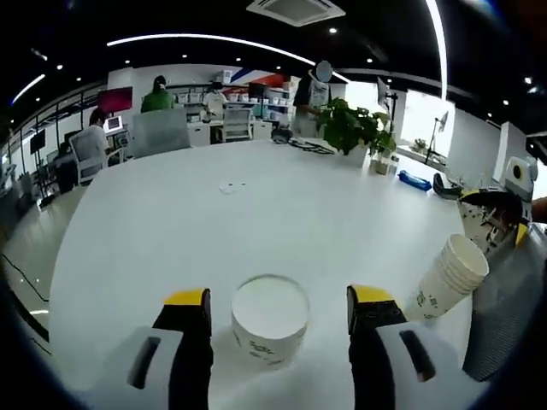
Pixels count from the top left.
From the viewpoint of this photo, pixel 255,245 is 27 centimetres away.
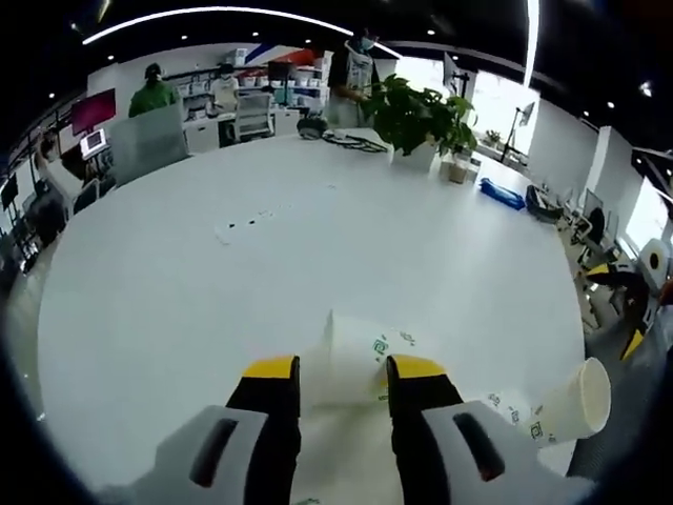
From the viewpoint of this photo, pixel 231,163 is 56 centimetres away.
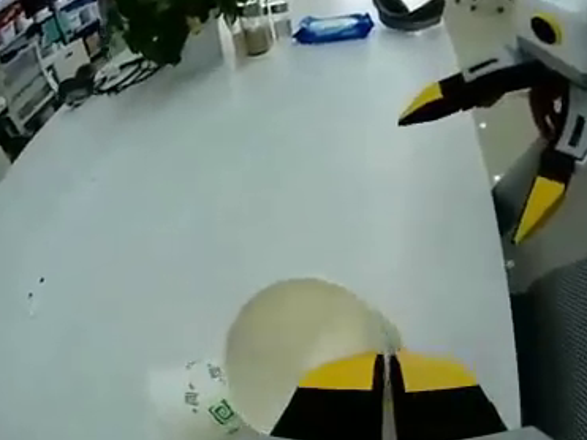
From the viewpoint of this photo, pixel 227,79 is 63 centimetres away.
